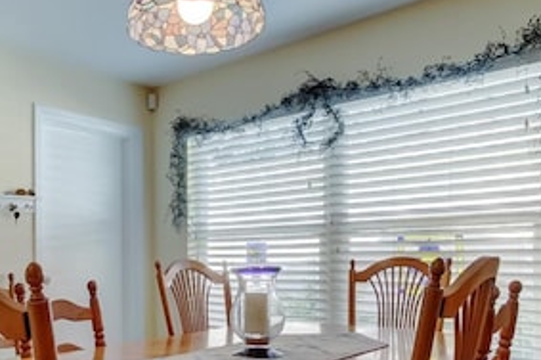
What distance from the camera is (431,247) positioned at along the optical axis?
3343mm

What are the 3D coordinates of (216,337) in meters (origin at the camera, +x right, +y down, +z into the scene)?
(-0.22, 0.65, 2.28)

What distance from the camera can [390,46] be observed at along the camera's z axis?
141 inches

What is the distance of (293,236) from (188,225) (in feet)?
2.97

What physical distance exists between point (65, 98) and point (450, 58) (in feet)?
7.95

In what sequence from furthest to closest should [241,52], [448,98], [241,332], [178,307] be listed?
[241,52]
[448,98]
[178,307]
[241,332]

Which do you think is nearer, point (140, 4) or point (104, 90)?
point (140, 4)

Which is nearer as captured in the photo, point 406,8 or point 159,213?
point 406,8

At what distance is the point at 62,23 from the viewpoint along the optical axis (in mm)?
3345

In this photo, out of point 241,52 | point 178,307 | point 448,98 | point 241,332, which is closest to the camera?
point 241,332

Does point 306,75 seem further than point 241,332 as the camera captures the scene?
Yes

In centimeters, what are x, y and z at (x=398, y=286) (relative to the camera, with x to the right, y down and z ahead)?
(59, 52, 289)

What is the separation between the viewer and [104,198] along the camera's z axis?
4.21 metres

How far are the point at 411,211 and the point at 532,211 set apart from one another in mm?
573

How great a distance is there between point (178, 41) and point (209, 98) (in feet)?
7.14

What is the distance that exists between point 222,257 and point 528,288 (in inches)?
75.4

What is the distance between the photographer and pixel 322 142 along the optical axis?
12.3 feet

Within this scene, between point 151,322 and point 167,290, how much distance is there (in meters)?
1.85

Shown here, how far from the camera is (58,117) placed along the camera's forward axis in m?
3.85

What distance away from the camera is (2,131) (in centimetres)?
345

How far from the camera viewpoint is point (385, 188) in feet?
11.5

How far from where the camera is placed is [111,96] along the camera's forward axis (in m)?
4.30

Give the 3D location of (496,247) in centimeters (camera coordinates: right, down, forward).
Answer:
(111, 37, 317)
